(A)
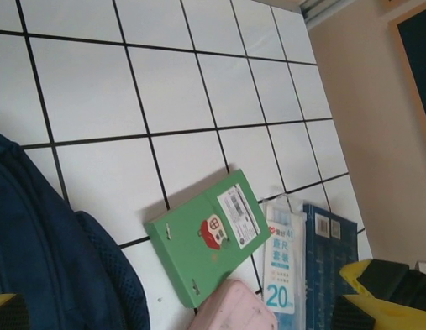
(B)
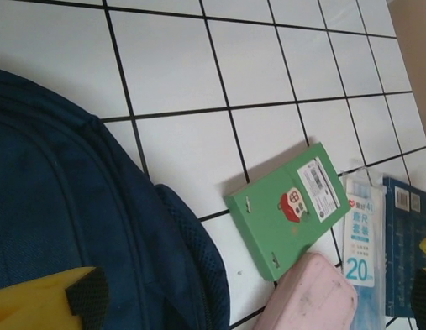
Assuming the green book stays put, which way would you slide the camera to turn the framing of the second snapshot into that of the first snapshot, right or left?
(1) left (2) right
(2) right
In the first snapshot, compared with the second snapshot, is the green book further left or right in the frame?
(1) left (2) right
(1) left
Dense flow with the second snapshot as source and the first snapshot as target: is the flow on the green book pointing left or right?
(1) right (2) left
(2) left
